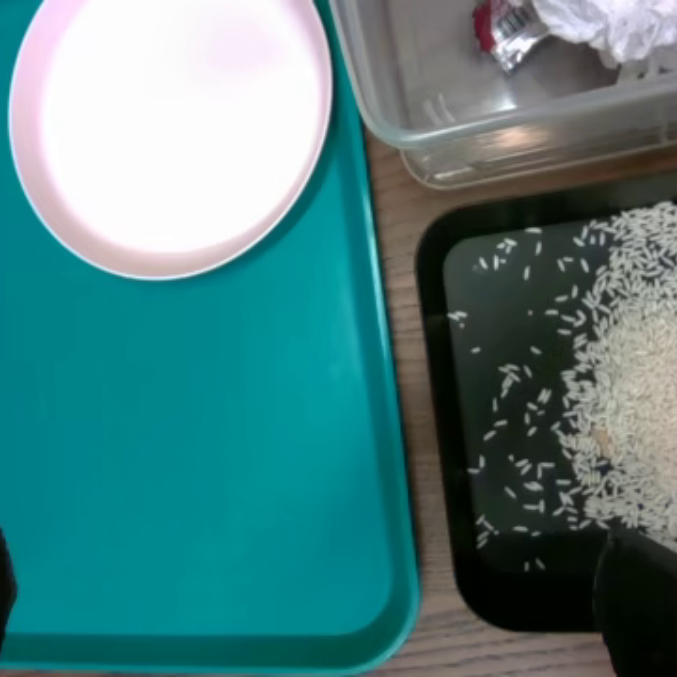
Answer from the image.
TCP correction for the white tissue wad near column 655, row 36: right: 12.7 cm, up: 7.9 cm
gripper translation to the black tray near column 535, row 600: right: 11.3 cm, down: 16.9 cm, forward: 14.5 cm
Euclidean distance to the teal tray near column 153, row 420 from fingertips: 26.9 cm
the white tissue wad near column 655, row 36 distance along gripper axis: 17.4 cm
